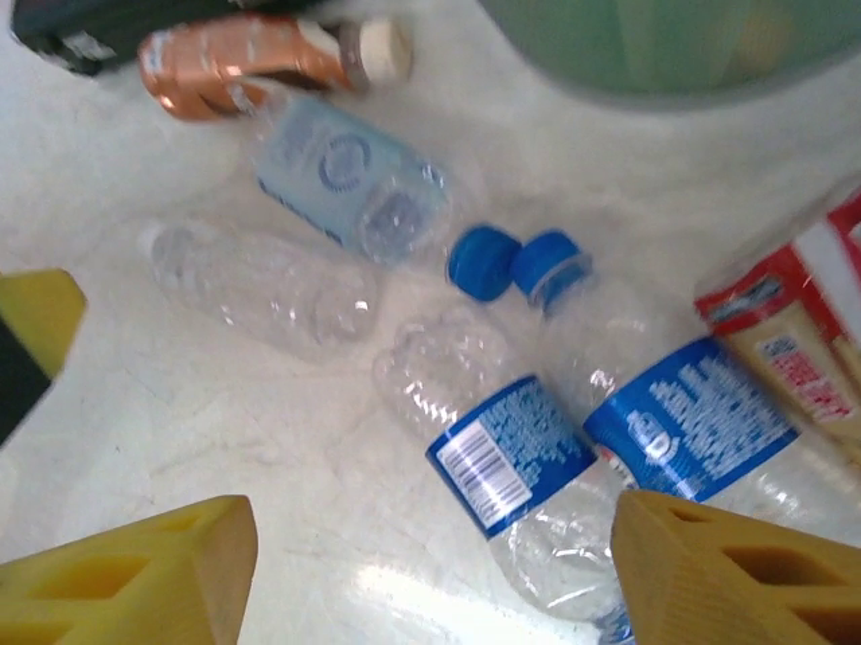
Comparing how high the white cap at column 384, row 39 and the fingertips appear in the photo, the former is higher.
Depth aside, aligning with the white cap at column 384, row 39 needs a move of 24 millimetres to the left and 85 millimetres up.
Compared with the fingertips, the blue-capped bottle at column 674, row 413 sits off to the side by 77 millimetres to the right.
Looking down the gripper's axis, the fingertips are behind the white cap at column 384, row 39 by 247 millimetres.
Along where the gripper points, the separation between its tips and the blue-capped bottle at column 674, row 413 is 68 millimetres.
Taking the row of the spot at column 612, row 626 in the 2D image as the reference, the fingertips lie above it.
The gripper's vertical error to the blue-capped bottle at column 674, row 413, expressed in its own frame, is 25 millimetres down.
